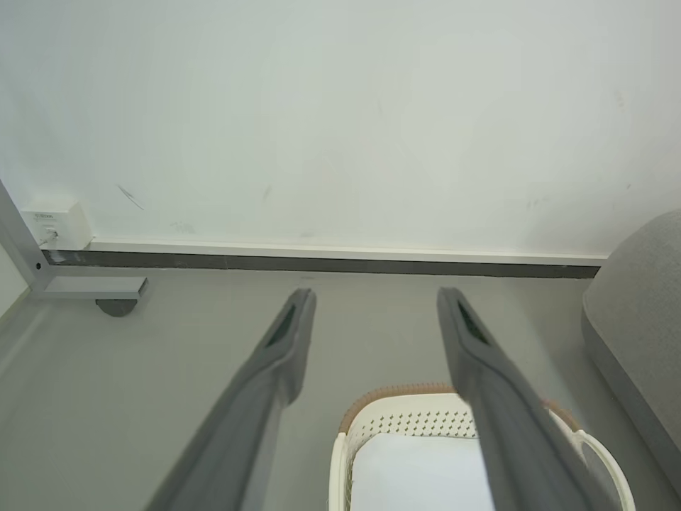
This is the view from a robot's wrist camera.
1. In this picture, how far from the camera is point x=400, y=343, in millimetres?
678 mm
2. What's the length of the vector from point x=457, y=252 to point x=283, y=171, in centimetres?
43.6 cm
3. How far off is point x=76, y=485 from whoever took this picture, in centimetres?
46.8 cm
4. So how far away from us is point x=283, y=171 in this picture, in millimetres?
694 mm
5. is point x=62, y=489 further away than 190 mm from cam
Yes
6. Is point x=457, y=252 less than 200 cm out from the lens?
Yes
